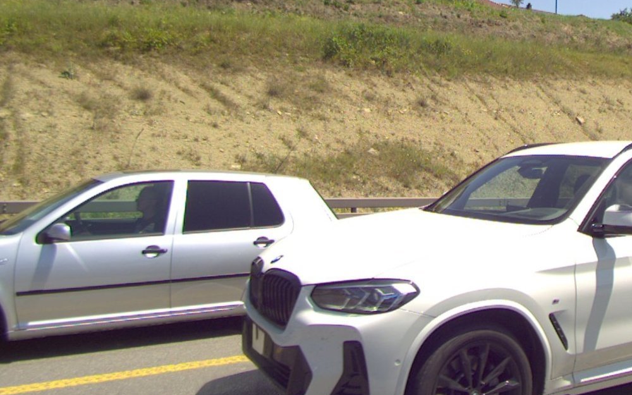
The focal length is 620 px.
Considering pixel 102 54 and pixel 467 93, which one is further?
pixel 467 93

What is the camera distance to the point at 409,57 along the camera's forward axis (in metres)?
21.8

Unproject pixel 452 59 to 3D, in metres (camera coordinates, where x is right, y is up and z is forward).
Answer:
(5.09, 4.95, 22.63)

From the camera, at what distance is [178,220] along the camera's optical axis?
17.6 feet

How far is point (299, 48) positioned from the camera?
20.0m

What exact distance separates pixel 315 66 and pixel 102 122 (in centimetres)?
695

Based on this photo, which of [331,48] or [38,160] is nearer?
[38,160]

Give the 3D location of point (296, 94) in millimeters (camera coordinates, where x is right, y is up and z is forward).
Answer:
(-483, 2769, 17669)

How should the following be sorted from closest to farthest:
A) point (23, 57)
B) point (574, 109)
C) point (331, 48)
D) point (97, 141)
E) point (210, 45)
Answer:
1. point (97, 141)
2. point (23, 57)
3. point (210, 45)
4. point (331, 48)
5. point (574, 109)

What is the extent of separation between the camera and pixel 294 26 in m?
20.8

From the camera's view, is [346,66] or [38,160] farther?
[346,66]

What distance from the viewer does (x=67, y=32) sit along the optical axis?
1742 centimetres

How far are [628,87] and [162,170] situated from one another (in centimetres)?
2082

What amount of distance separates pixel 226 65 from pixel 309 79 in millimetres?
2347

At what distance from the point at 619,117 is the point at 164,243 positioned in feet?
71.2

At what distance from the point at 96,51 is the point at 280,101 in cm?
471

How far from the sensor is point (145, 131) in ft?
48.7

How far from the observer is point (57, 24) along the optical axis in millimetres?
17596

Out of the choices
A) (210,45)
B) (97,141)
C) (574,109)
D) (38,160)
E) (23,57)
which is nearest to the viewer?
(38,160)

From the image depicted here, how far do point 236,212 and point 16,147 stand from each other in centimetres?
907

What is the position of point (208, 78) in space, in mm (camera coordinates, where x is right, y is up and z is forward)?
(-2805, 3084, 17368)

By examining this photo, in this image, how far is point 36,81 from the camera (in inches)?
611

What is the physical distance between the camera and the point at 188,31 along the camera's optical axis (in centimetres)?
1917
